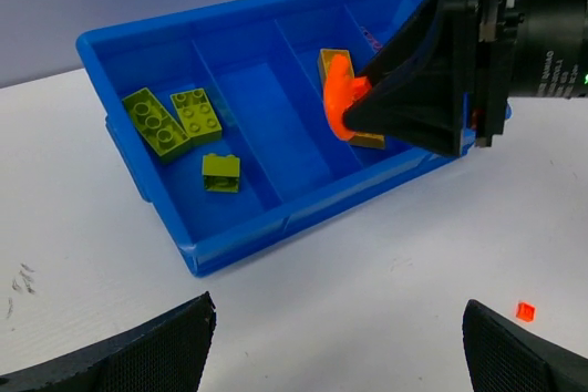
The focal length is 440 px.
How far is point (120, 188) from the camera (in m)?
0.385
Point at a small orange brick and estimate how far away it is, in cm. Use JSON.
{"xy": [525, 311], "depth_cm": 46.5}
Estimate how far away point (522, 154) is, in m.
0.540
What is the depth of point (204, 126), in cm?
40.0
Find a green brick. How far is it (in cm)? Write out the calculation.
Position in the image: (156, 124)
Edge pixels: (132, 93), (179, 155)
Size in the image = sqrt((179 - 132)^2 + (155 - 93)^2) = 78 px
True size: about 6.9 cm
Distance from the camera = focal length * true size / size in the image = 440 * 6.9 / 78 = 38.9 cm
